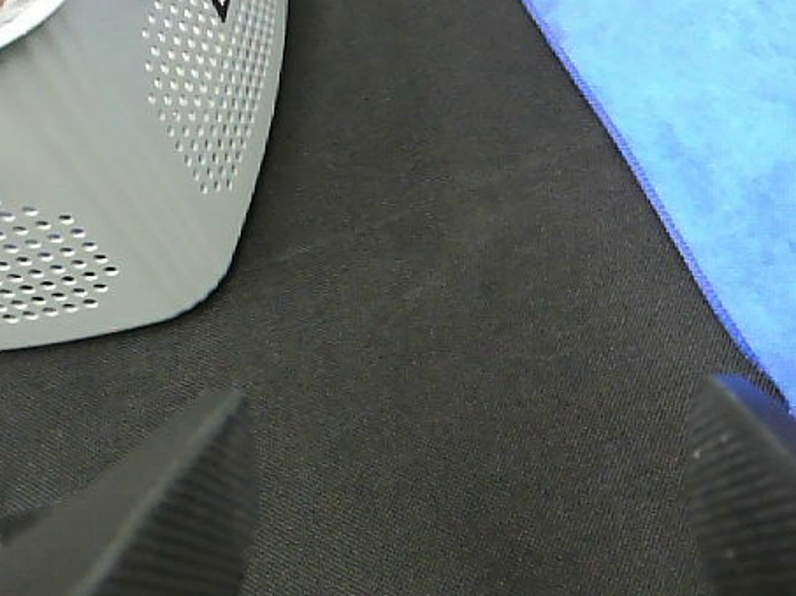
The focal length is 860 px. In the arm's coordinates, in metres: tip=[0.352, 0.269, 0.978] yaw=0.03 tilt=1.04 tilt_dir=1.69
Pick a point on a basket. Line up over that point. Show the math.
Basket: pixel (116, 132)
Where the gripper would land: below the picture
Error right in the picture ~ -0.152 m
Error up in the picture ~ 0.192 m
Picture right, in the arm's axes = (cos(yaw), sin(yaw)) = (cos(0.03), sin(0.03)) = (1.000, 0.030)
Picture up, in the arm's axes = (-sin(yaw), cos(yaw)) = (-0.030, 1.000)
Move = error right * picture right + error up * picture up = -0.152 * (1.000, 0.030) + 0.192 * (-0.030, 1.000) = (-0.158, 0.187) m
New position = tip + move = (0.352, 0.269) + (-0.158, 0.187) = (0.194, 0.456) m
Distance to move = sqrt((-0.158)**2 + 0.187**2) = 0.245 m
Lined up to begin with (within 0.02 m)? 0.245 >= 0.02, so no
